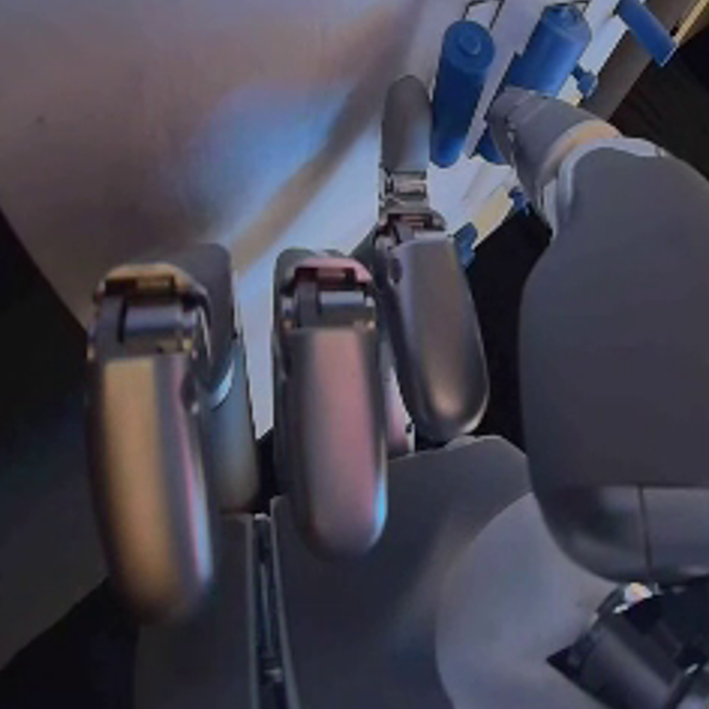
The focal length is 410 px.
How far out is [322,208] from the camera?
14.5 centimetres

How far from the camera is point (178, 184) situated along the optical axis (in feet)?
0.300

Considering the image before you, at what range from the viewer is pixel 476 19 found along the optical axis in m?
0.091

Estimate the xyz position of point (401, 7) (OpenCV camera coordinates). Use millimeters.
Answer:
(9, -72, 89)

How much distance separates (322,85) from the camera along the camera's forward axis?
0.318ft

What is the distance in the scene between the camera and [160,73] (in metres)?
0.067

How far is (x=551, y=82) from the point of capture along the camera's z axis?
0.113 meters

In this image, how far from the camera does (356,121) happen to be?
0.387 ft

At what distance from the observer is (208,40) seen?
0.222 feet

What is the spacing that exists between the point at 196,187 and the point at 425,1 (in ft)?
0.240

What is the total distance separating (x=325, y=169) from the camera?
12.7cm

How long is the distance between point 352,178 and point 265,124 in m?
0.053

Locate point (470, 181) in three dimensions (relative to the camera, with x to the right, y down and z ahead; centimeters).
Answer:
(7.2, -8.7, 23.9)

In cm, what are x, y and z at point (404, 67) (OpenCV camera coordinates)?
(1.3, -7.0, 11.1)
